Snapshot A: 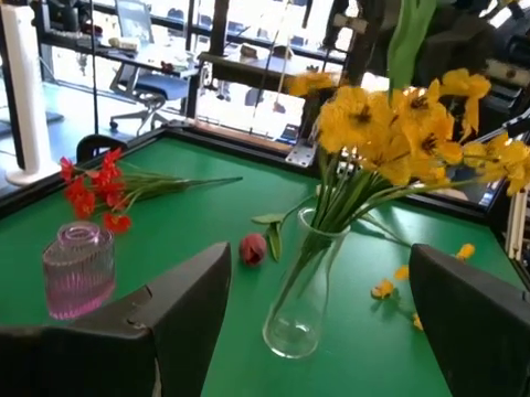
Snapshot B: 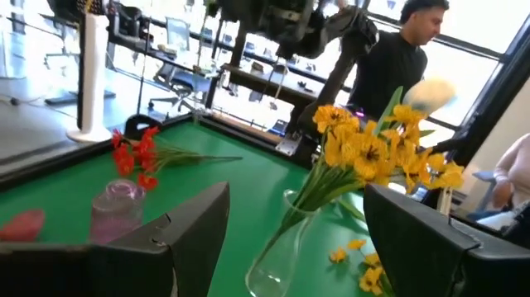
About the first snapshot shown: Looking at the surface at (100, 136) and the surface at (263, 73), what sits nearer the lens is the surface at (100, 136).
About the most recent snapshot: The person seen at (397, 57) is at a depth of 1154 mm.
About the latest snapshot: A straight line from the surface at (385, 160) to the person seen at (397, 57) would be 1150 mm long.
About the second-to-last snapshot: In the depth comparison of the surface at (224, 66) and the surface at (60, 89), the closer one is the surface at (224, 66).
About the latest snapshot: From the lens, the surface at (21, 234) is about 298 mm away.
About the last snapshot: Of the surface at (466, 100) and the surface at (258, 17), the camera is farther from the surface at (466, 100).
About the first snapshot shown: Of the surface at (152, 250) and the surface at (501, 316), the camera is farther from the surface at (152, 250).
